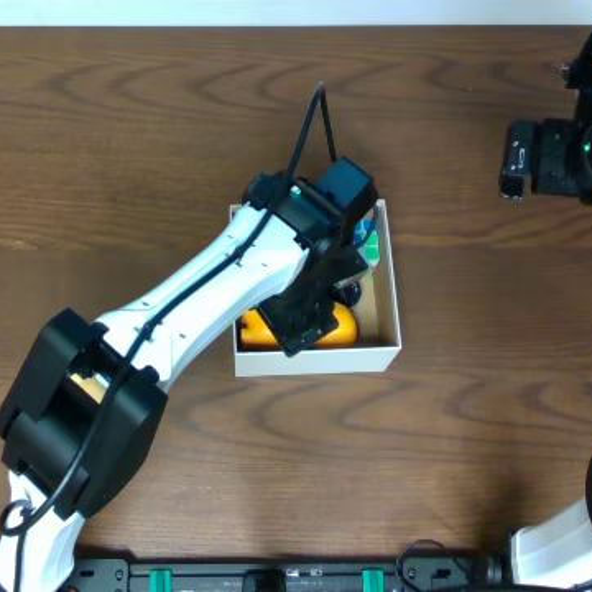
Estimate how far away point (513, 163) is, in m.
0.664
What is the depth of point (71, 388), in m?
0.525
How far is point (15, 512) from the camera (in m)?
0.576
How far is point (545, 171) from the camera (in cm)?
64.3
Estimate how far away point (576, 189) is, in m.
0.642
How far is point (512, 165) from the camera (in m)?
0.664
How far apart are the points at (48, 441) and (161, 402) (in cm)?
9.3
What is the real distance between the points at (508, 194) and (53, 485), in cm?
45.9
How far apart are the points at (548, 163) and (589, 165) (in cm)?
4.3
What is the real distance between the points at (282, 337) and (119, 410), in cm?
31.4
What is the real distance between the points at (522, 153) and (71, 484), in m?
0.473
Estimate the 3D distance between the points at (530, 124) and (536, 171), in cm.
5.0
